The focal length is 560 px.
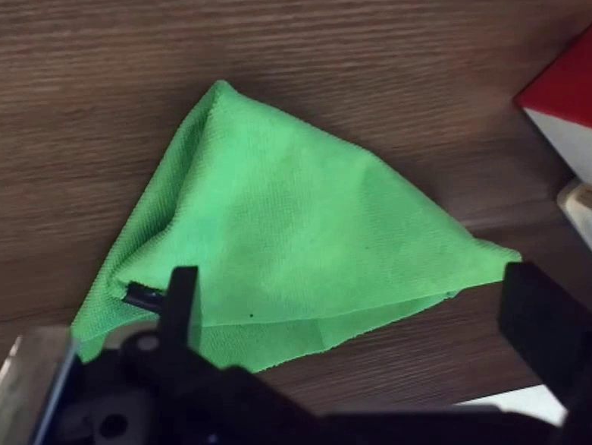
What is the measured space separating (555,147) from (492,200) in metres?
0.046

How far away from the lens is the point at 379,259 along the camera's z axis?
0.305m

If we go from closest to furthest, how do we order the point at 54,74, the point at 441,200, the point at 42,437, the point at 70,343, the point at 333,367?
the point at 42,437 → the point at 70,343 → the point at 54,74 → the point at 441,200 → the point at 333,367

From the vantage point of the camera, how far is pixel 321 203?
0.294 m

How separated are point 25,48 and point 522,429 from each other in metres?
0.254

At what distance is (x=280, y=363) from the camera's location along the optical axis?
333 mm

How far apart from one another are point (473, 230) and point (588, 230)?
73 millimetres

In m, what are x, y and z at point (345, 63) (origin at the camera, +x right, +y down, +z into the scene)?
(0.025, -0.083, 0.292)

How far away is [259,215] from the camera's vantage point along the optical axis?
289mm

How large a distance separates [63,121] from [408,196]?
18.3cm

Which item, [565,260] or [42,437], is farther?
[565,260]

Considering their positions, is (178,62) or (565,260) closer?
(178,62)

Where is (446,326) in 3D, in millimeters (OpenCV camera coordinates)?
(103, 71, 390)

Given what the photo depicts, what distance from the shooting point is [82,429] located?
0.352 ft

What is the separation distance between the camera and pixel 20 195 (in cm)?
27.9

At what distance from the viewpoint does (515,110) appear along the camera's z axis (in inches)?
12.91

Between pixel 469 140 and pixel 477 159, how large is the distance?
0.014 metres

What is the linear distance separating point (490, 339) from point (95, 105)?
307 millimetres

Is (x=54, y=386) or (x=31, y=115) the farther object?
(x=31, y=115)

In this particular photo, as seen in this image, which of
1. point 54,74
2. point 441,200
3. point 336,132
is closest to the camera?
point 54,74

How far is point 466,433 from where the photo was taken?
0.302 ft

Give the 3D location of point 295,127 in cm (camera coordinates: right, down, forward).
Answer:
(-0.1, -4.7, 27.7)

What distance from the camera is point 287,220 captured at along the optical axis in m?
0.293
